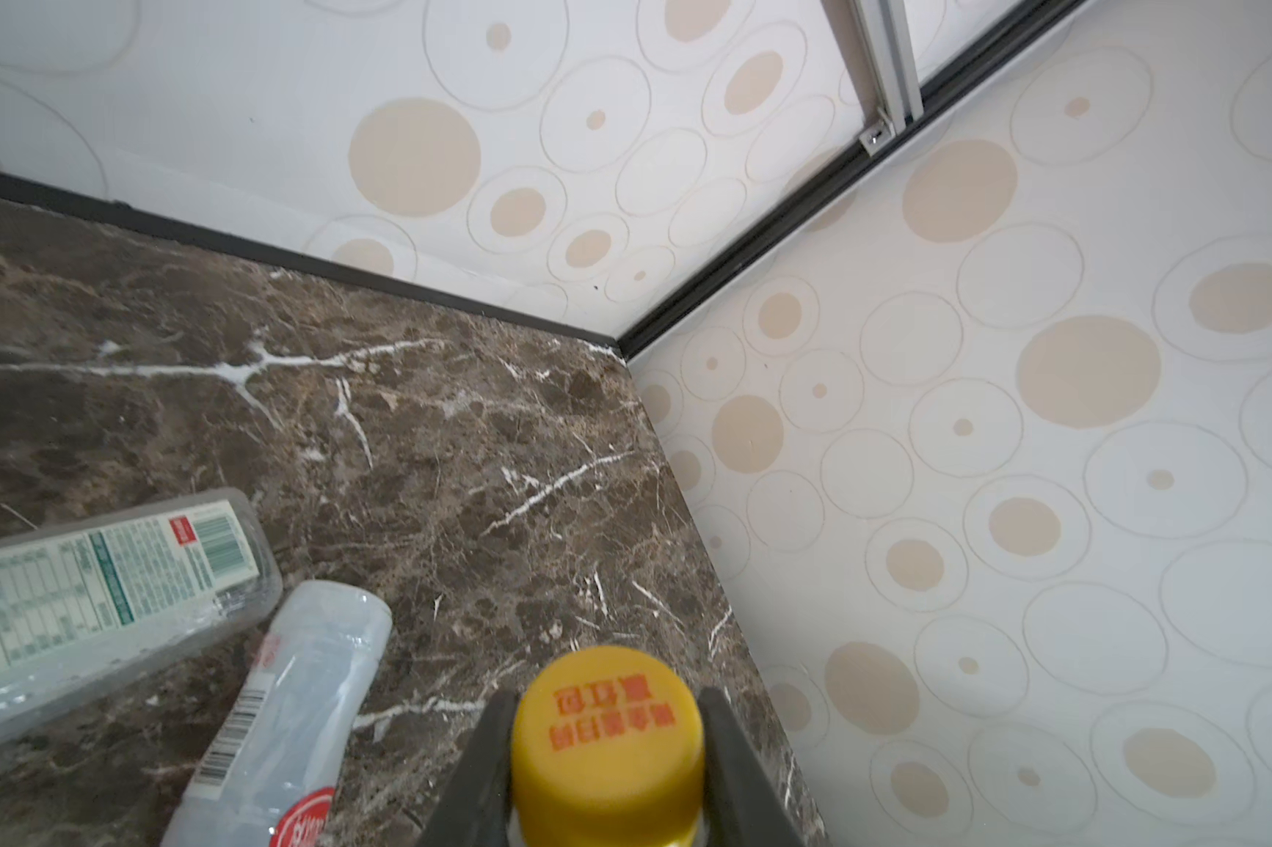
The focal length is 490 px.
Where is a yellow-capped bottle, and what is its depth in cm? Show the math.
Location: (606, 735)
Opposite edges: (511, 763), (704, 763)
Span in the image = 704 − 511 = 193 px
Actual span ≈ 2.8 cm
Depth = focal length × actual span / span in the image = 490 × 2.8 / 193 = 7.1 cm
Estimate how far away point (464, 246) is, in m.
0.504
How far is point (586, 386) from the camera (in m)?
0.621
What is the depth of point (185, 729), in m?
0.230
